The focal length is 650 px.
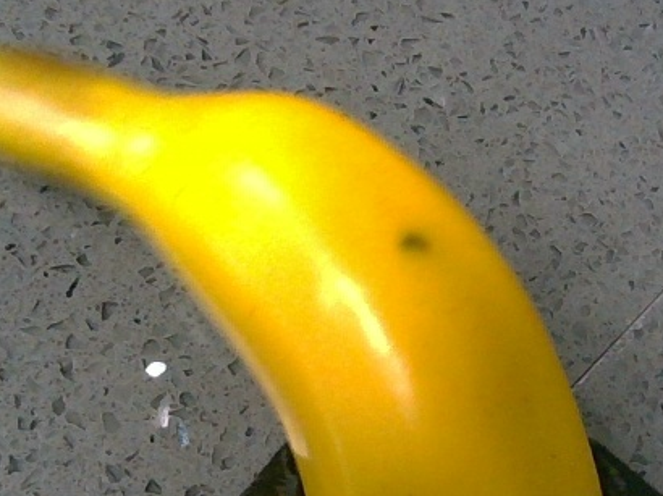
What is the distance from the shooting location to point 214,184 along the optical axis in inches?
3.40

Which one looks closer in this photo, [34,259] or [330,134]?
[330,134]

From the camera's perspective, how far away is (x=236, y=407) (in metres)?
0.105

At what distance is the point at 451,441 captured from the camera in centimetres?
6.9

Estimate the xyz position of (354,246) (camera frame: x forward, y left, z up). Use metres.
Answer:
(0.078, -0.003, 0.000)

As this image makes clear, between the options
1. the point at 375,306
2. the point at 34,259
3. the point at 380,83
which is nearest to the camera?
the point at 375,306

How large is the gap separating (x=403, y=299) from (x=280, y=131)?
29mm

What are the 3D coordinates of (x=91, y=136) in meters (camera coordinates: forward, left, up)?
(0.098, 0.035, 0.016)

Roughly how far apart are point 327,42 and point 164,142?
5.2 cm

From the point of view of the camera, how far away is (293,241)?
0.262 ft

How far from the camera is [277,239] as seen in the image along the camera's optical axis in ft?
0.265

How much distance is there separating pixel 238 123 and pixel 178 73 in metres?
0.040

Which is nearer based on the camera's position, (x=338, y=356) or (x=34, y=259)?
(x=338, y=356)

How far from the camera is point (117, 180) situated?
0.318 feet

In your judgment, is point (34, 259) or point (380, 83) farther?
point (380, 83)

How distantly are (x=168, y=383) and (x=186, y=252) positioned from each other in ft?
0.089

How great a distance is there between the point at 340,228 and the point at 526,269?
5.8 centimetres

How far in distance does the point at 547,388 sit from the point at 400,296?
0.021 m

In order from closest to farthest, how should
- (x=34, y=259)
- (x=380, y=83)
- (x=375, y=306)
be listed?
(x=375, y=306), (x=34, y=259), (x=380, y=83)

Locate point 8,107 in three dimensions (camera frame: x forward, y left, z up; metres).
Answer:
(0.103, 0.050, 0.021)

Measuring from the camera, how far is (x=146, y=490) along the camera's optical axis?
0.323ft

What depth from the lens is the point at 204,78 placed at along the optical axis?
0.407 feet

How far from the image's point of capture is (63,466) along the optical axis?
98 mm
